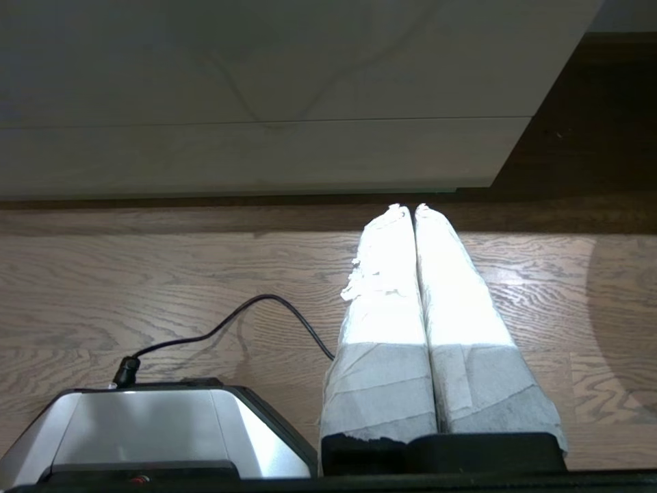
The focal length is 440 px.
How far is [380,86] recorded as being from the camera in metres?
0.504

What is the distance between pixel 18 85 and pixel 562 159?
0.900m

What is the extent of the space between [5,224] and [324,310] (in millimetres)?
709

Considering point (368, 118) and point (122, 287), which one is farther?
point (122, 287)

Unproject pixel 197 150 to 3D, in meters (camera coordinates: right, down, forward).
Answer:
(-0.196, -0.146, 0.693)

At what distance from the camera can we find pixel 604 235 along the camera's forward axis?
2.673 feet

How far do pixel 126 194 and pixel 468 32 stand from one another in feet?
2.421

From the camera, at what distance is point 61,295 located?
3.083ft

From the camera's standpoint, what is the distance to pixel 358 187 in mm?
813

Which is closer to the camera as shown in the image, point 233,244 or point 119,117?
point 119,117

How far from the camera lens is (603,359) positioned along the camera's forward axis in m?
0.762

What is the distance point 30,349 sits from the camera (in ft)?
3.018

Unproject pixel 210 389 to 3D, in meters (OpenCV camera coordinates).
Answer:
(-0.155, 0.191, 0.604)

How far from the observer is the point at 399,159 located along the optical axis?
693 millimetres

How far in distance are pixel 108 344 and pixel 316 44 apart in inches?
28.80

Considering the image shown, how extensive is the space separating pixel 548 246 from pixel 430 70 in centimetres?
51.5

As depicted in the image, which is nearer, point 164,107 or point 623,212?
point 164,107

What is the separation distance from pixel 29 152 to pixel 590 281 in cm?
99.0

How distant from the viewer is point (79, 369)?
35.28 inches

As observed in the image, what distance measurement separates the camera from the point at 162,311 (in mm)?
902

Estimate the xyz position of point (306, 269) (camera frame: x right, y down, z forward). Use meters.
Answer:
(-0.041, 0.045, 0.881)
